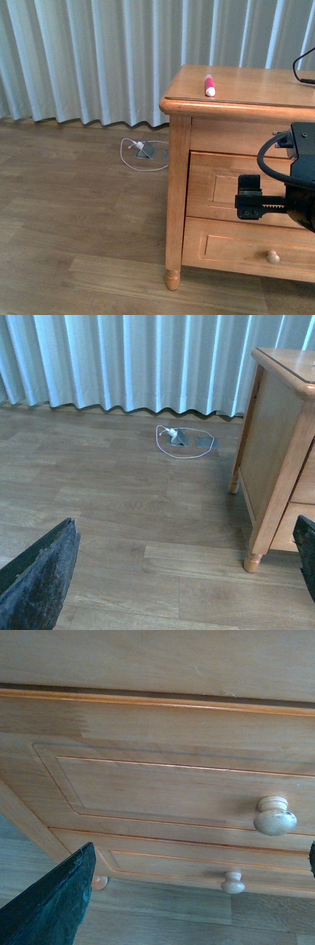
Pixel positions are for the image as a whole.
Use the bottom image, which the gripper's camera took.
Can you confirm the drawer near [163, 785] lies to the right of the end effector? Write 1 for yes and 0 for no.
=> 0
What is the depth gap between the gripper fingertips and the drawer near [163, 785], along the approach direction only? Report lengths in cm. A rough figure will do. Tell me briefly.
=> About 7 cm along the axis.
